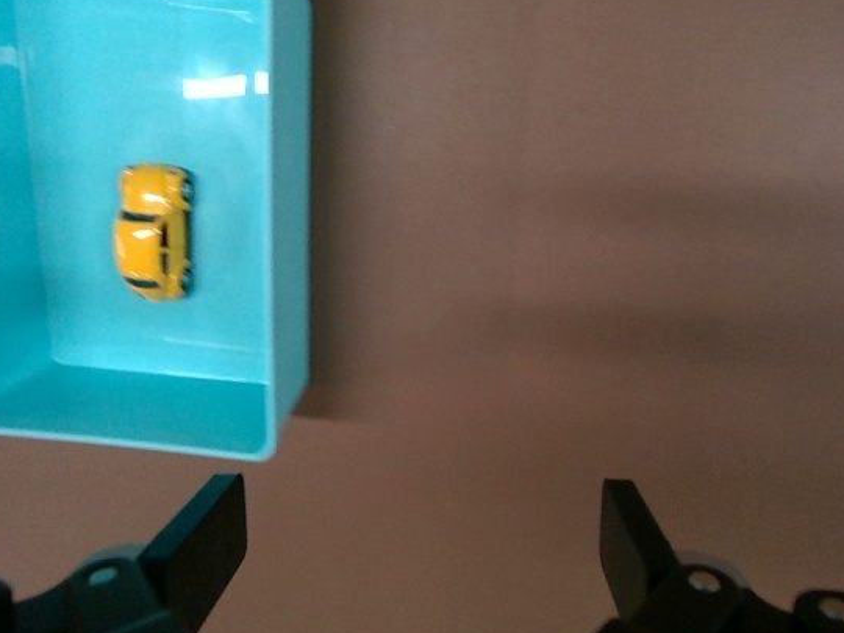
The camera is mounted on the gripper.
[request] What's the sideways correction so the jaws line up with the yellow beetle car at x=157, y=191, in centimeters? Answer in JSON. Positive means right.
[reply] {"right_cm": -21.7}
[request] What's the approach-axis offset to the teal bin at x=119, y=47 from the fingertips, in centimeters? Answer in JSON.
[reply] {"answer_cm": 29.8}
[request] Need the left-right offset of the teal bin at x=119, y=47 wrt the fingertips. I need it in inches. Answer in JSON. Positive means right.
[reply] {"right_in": -9.6}
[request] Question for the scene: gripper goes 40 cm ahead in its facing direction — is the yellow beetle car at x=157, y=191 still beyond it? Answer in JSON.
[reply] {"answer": false}
